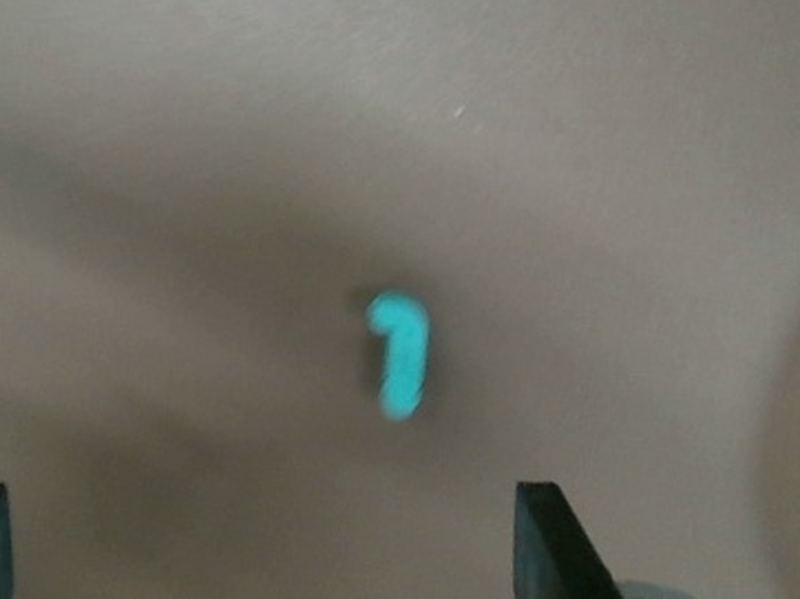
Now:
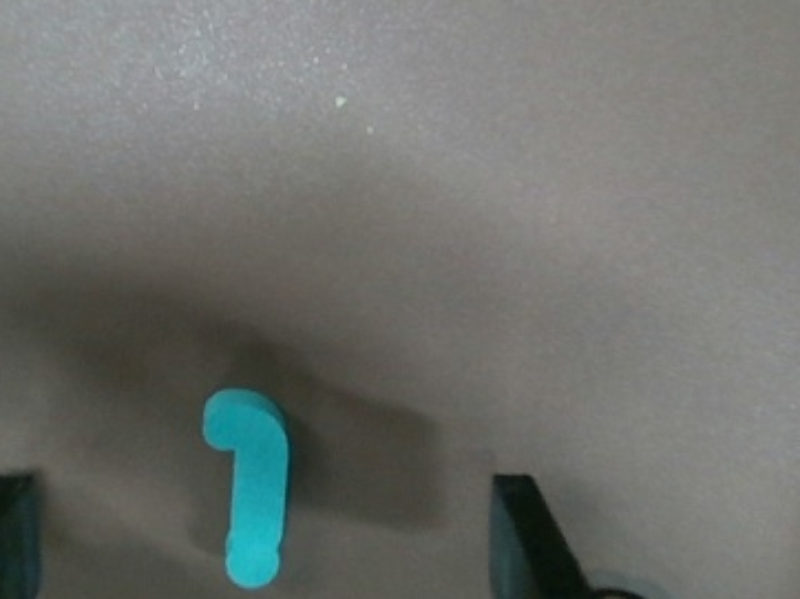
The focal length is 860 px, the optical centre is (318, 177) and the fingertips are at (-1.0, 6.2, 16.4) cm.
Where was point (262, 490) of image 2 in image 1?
[408, 359]
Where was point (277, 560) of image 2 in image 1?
[416, 401]
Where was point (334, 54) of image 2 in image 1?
[456, 79]
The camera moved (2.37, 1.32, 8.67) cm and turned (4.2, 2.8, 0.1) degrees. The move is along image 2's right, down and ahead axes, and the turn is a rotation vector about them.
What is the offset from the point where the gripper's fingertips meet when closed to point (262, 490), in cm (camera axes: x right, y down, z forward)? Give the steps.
Match in image 1: (408, 359)
Lens distortion: small
With the camera's turn undone = (408, 359) rotated by (-4.2, -2.8, -0.1) degrees = (367, 425)
Parallax in x = 367 − 262 = 105 px
Pixels from centre = 367 − 318 = 49 px
Depth = (focal length × move right − pixels from centre × move ahead) ÷ parallax = (860 × 2.37 − 49 × 8.67) ÷ 105 = (2038.2 − 424.83) ÷ 105 = 1613.37 ÷ 105 = 15.4 cm
Right of the camera = (x − centre x) × depth ÷ focal length = (262 − 318) × 15.4 ÷ 860 = -1.0 cm
Down from the camera = (y − centre y) × depth ÷ focal length = (490 − 177) × 15.4 ÷ 860 = 5.6 cm
From the fingertips = (right, down, depth) − fingertips = (-1.0, 5.6, 15.4) − (-1.0, 6.2, 16.4) = (0.0, -0.6, -1.0) cm
Would the fingertips close on that exact spot? yes
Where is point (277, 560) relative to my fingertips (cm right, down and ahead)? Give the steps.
Match in image 1: (416, 401)
Lens distortion: small
With the camera's turn undone = (416, 401) rotated by (-4.2, -2.8, -0.1) degrees = (376, 468)
Parallax in x = 376 − 277 = 99 px
Pixels from centre = 376 − 318 = 58 px
Depth = (focal length × move right − pixels from centre × move ahead) ÷ parallax = (860 × 2.37 − 58 × 8.67) ÷ 99 = (2038.2 − 502.86) ÷ 99 = 1535.34 ÷ 99 = 15.5 cm
Right of the camera = (x − centre x) × depth ÷ focal length = (277 − 318) × 15.5 ÷ 860 = -0.7 cm
Down from the camera = (y − centre y) × depth ÷ focal length = (560 − 177) × 15.5 ÷ 860 = 6.9 cm
From the fingertips = (right, down, depth) − fingertips = (-0.7, 6.9, 15.5) − (-1.0, 6.2, 16.4) = (0.3, 0.7, -0.9) cm
Would the fingertips close on that exact spot? yes
